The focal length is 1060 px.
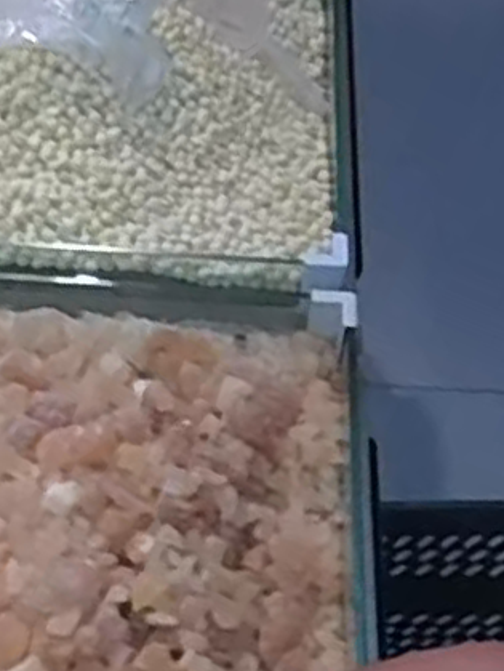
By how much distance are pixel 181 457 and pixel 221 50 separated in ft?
1.701

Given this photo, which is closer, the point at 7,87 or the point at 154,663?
the point at 154,663

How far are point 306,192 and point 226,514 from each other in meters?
0.366

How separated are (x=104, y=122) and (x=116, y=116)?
0.013 metres

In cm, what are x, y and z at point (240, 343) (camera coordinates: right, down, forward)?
(-1.0, 0.7, 96.0)

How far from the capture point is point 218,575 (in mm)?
790

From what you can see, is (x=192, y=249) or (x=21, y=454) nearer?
(x=21, y=454)

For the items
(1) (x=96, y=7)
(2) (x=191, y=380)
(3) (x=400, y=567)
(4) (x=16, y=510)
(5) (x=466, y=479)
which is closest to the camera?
(4) (x=16, y=510)

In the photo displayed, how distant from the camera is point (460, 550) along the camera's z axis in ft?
4.004

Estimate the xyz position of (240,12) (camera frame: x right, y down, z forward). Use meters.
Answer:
(-0.013, -0.380, 1.227)

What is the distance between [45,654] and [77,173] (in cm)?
46.8

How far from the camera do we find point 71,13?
1034mm

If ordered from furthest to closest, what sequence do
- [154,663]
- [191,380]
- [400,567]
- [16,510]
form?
[400,567] > [191,380] > [16,510] > [154,663]

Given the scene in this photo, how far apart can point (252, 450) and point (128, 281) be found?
0.684ft

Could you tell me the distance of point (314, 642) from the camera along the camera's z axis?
799 mm

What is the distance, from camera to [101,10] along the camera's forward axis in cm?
102.2

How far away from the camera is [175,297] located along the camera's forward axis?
973mm

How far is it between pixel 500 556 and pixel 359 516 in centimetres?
43.2

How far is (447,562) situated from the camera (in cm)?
123.8

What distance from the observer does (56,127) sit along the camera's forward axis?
3.386ft

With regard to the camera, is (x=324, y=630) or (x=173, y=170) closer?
(x=324, y=630)

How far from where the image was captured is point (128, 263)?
0.963 m

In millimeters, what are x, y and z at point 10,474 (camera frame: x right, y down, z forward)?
(-189, 108, 842)
